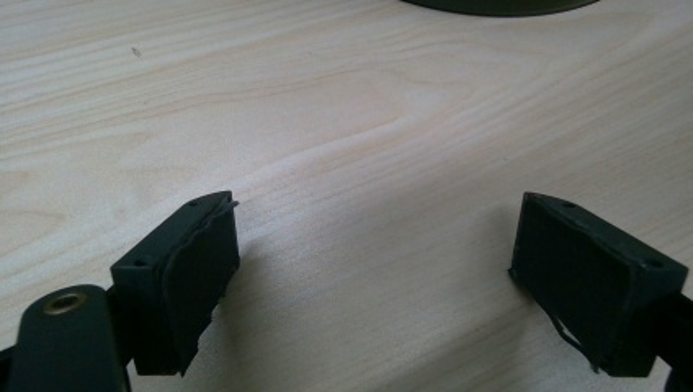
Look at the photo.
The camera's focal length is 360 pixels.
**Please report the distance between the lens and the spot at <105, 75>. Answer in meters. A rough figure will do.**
0.14

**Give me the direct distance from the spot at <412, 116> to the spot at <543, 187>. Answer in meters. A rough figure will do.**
0.05

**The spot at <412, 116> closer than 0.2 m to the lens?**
Yes.

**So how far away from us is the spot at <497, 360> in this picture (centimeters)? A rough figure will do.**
9

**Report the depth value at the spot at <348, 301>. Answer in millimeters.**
98

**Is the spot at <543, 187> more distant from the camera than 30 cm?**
No.

